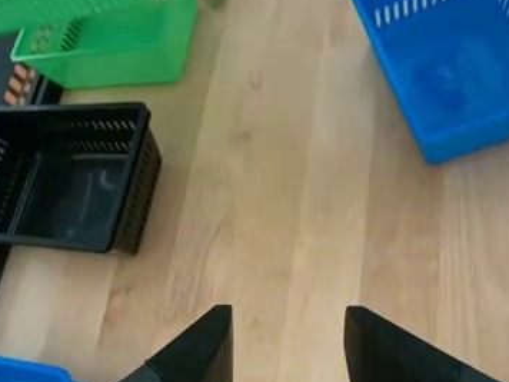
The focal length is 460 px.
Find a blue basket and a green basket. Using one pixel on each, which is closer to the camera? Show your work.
Blue basket: at (495, 56), depth ≈ 32.4 cm
Green basket: at (89, 56), depth ≈ 37.8 cm
Comparison: 32.4 < 37.8
Closer: blue basket
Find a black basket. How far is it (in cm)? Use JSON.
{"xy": [63, 168], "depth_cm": 40.4}
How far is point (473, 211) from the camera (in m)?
0.294
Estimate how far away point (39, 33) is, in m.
0.420
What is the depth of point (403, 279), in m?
0.294
